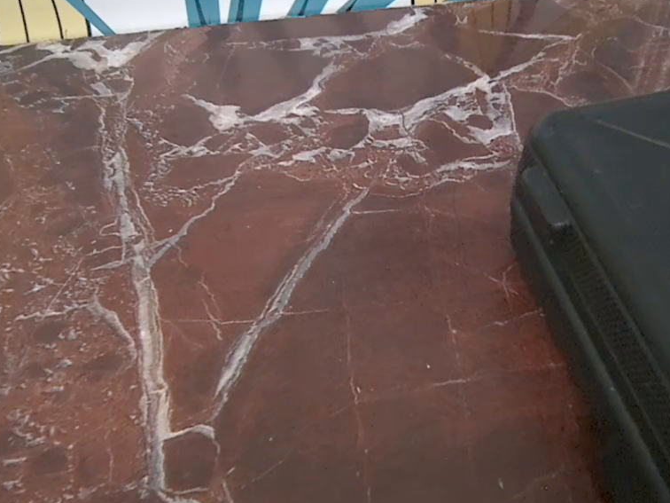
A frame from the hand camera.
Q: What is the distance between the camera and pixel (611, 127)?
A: 0.199m
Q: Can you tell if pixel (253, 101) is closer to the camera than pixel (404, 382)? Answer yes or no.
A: no
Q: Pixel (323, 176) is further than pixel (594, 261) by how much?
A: 0.123m
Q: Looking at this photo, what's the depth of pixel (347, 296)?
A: 0.247m
